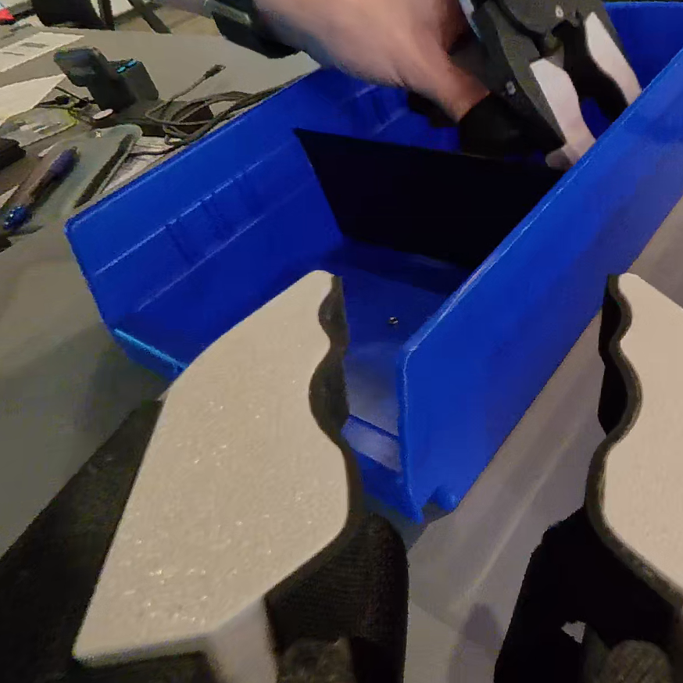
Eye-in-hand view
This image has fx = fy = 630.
closer to camera: the narrow blue plastic bin seen at <545, 285> or the point at <244, 150>?
the narrow blue plastic bin seen at <545, 285>
If I'm looking through this camera, how far away is the point at <491, 227>?
323 mm
I need to know: is the point at <515, 358> nearer the camera than the point at <169, 555> is?
no
am i right that the point at <404, 1> is further from camera than the point at <661, 448>
yes
What's the distance from my viewpoint to the point at <187, 548>?
76 mm
